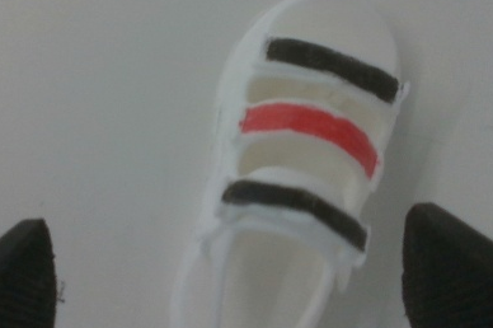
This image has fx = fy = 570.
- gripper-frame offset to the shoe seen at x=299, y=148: 0.018 m to the right / 0.007 m up / 0.039 m forward
